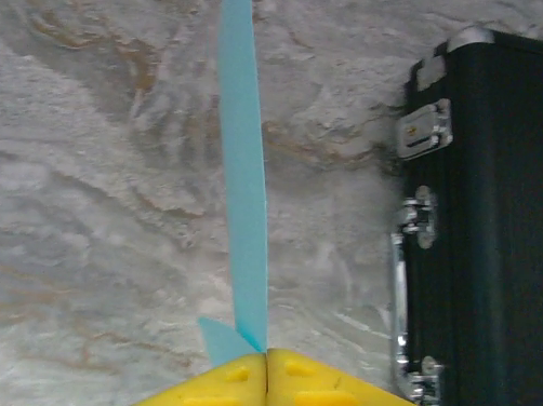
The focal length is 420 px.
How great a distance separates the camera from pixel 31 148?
21.6 centimetres

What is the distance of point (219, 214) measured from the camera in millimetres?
239

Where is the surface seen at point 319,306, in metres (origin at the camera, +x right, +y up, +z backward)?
(0.028, -0.061, -0.248)

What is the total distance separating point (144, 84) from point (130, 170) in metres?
0.050

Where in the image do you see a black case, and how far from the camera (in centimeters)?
[521, 234], 21.3 centimeters

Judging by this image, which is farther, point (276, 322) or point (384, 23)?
point (384, 23)

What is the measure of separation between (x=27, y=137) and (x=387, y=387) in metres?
0.248

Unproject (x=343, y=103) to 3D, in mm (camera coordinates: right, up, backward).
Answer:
(46, 64, -274)

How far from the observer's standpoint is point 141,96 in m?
0.237

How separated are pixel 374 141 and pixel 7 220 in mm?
217

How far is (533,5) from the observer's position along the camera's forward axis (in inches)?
13.34

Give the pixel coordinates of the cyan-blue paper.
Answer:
[243, 171]

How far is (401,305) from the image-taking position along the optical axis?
0.834 feet

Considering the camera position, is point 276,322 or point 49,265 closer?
point 49,265

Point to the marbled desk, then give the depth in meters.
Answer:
(44,224), 0.212 meters

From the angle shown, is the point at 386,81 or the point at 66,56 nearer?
the point at 66,56

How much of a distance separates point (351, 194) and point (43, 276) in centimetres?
17.9

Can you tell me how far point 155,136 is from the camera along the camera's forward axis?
9.29 inches

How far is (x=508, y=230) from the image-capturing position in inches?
8.31

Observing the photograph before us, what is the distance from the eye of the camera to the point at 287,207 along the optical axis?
0.827ft
